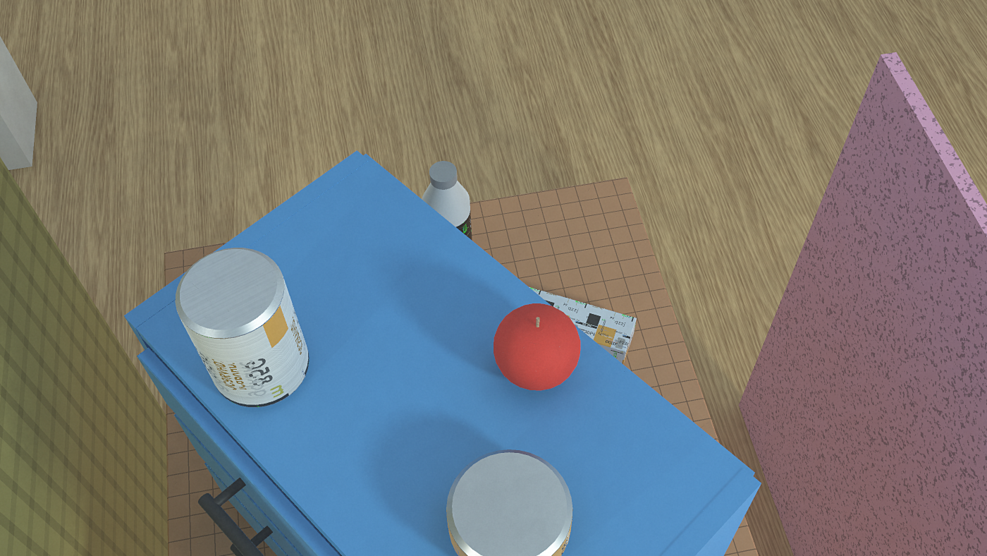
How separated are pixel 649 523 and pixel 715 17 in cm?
215.3

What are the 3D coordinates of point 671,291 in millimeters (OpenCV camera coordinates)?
(381, 28, 2154)

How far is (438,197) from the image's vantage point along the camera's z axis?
111.2 cm

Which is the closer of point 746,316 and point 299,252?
point 299,252

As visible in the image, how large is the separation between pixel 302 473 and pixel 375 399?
3.01 inches

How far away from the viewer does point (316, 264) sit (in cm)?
83.0

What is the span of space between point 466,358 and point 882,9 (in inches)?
88.84

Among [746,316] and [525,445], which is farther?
[746,316]

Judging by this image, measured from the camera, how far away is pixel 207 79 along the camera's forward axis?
8.309ft

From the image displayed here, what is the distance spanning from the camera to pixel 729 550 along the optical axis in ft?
3.38

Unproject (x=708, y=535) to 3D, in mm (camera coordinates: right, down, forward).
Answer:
(148, 178, 696)

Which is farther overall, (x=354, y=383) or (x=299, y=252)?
(x=299, y=252)

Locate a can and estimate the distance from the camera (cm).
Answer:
(244, 326), 66.9 cm

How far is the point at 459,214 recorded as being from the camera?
1129 mm

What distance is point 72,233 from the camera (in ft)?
7.44

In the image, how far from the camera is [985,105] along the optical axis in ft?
8.00

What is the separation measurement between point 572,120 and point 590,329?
136.9 cm

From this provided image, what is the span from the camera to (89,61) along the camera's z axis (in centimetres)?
257.5
